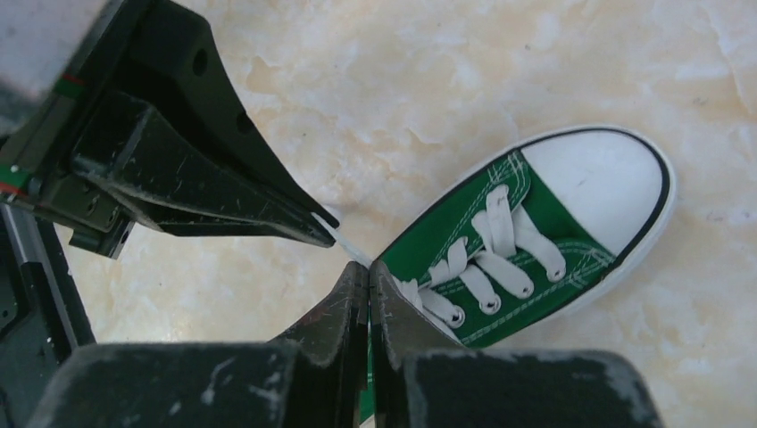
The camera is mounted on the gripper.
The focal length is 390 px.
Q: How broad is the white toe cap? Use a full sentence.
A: The estimated width of the white toe cap is 5.7 cm.
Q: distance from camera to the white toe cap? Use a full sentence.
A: Looking through the camera, the white toe cap is about 18.3 cm away.
